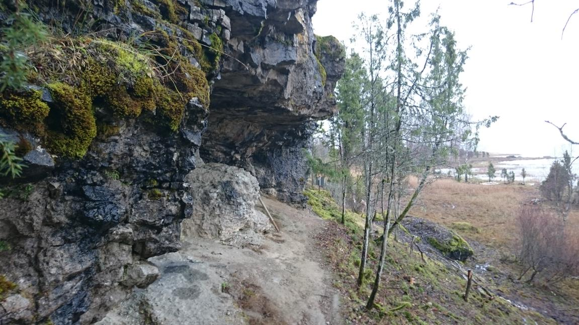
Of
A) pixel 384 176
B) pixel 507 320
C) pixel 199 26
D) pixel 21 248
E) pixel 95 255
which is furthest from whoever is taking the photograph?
pixel 507 320

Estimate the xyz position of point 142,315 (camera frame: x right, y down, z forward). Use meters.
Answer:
(-2.93, 3.05, 5.94)

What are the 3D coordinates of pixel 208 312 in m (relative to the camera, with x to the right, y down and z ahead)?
(-1.81, 3.36, 6.70)

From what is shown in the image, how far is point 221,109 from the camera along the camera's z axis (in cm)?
1198

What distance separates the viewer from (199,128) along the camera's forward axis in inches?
256

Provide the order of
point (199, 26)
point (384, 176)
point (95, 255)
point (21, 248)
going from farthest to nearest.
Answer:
point (384, 176)
point (199, 26)
point (95, 255)
point (21, 248)

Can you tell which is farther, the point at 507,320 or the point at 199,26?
the point at 507,320

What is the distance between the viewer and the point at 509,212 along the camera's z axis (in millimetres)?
27109

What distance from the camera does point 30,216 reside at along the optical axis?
417 centimetres

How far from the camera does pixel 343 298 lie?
9227mm

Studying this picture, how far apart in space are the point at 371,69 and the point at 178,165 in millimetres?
9085

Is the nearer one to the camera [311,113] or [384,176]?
[384,176]

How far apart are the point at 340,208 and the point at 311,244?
9.06m

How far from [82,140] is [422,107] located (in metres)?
9.22

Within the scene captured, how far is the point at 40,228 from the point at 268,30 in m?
7.70

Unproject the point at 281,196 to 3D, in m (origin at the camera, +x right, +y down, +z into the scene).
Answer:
(-0.45, 2.03, 17.73)

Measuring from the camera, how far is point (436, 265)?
16000 mm

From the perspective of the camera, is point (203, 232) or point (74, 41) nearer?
point (74, 41)

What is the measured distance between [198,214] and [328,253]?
5.28 meters

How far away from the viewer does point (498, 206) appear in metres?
29.1

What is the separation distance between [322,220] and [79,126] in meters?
13.4

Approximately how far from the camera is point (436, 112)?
10719mm

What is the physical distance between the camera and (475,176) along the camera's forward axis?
48719 mm
